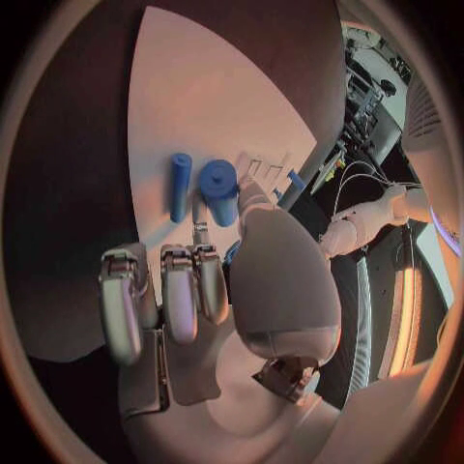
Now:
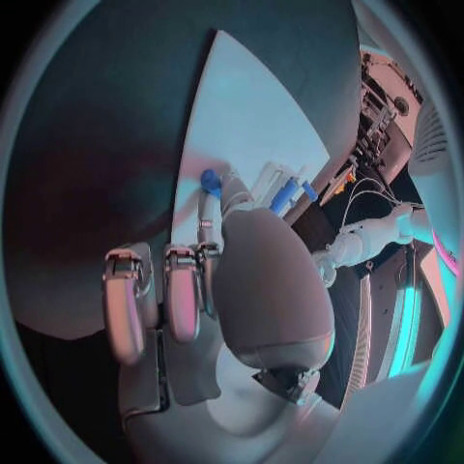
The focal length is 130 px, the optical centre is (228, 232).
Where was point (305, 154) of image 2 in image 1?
[288, 140]
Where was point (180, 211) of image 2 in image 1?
[145, 219]
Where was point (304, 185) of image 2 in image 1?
[290, 174]
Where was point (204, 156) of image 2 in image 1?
[159, 154]
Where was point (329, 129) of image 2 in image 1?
[313, 111]
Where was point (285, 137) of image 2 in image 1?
[261, 122]
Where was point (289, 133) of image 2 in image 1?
[265, 117]
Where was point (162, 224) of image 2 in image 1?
[130, 236]
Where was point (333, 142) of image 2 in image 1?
[318, 127]
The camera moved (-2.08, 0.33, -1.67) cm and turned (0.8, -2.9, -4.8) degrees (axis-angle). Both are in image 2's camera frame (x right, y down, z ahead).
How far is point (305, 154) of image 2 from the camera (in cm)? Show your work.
Match in image 1: (288, 140)
Lens distortion: too large to triangulate
Depth by eye ≈ 18.4 cm
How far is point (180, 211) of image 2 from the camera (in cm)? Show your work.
Match in image 1: (145, 219)
Lens distortion: too large to triangulate
Depth by eye ≈ 12.4 cm
